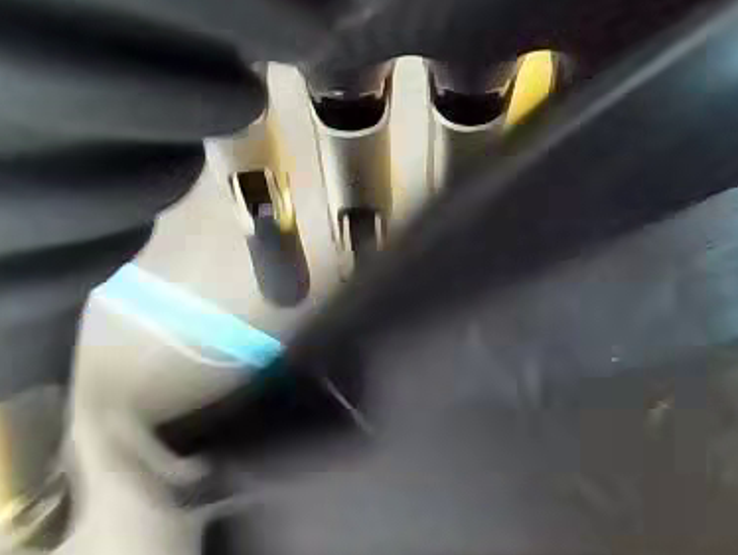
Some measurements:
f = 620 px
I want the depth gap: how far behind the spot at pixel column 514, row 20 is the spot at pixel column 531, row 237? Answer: About 8.4 centimetres.
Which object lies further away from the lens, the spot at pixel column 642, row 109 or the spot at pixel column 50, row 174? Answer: The spot at pixel column 642, row 109 is the more distant one.
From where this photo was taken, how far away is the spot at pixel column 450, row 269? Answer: Looks like 18.3 centimetres.
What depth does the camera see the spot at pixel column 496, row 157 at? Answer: The camera is 13.5 centimetres from the spot at pixel column 496, row 157.
